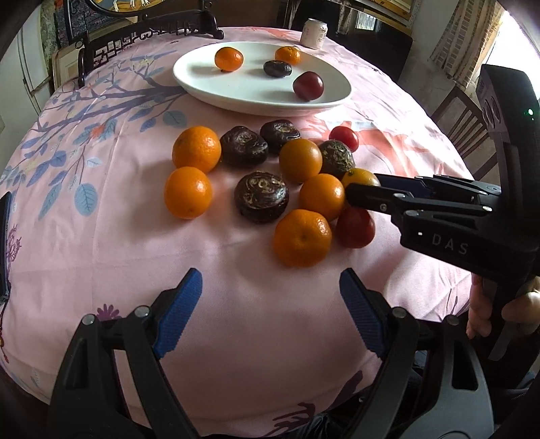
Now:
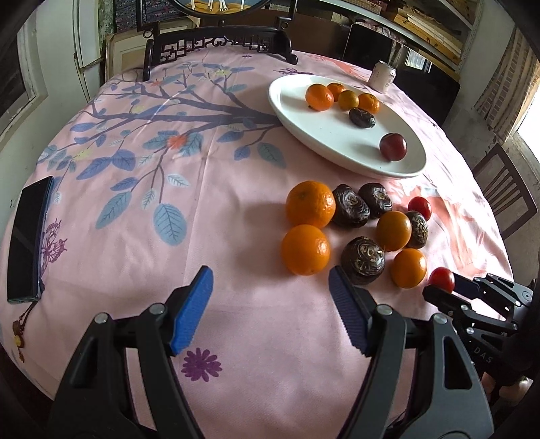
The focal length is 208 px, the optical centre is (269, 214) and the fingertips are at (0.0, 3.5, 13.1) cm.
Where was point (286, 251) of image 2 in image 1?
[166, 197]
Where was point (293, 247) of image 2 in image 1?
[170, 191]
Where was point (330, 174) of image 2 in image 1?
[231, 122]
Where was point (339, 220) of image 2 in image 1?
[234, 161]
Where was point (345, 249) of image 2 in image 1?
[236, 187]
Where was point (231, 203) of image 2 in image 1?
[132, 169]
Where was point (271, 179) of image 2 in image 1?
[171, 140]
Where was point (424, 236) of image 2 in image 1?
[346, 164]
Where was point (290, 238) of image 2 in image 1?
[168, 184]
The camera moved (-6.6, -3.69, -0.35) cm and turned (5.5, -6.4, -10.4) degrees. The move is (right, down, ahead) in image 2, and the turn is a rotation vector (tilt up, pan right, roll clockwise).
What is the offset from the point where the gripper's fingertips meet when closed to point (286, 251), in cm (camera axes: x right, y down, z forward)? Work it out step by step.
Match in image 1: (166, 197)
Lens distortion: too large to triangulate
Depth ≈ 14.2 cm
Right of the camera = (x − centre x) × depth ÷ focal length = (286 − 269) × 14.2 ÷ 208 = 1.2 cm
Down from the camera = (y − centre y) × depth ÷ focal length = (251 − 214) × 14.2 ÷ 208 = 2.5 cm
Offset = (right, down, depth) − fingertips = (1.2, 2.5, 14.2) − (0.0, 3.5, 13.1) = (1.2, -1.0, 1.1) cm
Between the fingers? maybe
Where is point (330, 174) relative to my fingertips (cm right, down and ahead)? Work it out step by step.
Match in image 1: (231, 122)
Lens distortion: small
With the camera's turn undone = (231, 122) rotated by (-5.5, 6.4, 10.4) degrees = (270, 143)
Shift in x = 270 − 330 = -60 px
Pixels from centre = 270 − 269 = 1 px
Depth = (focal length × move right − pixels from centre × move ahead) ÷ shift = (208 × (-6.6) − 1 × (-0.35)) ÷ (-60) = (-1372.8 − (-0.35)) ÷ (-60) = -1372.45 ÷ (-60) = 22.9 cm
Right of the camera ≈ 7.0 cm
Down from the camera ≈ -4.6 cm
Offset = (right, down, depth) − fingertips = (7.0, -4.6, 22.9) − (0.0, 3.5, 13.1) = (7.0, -8.1, 9.8) cm
Between the fingers? no
